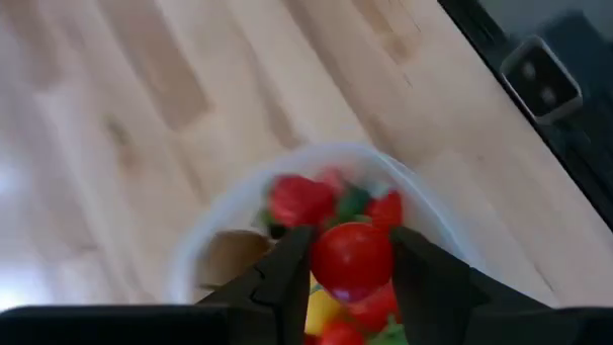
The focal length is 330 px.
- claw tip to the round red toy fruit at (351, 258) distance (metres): 0.017
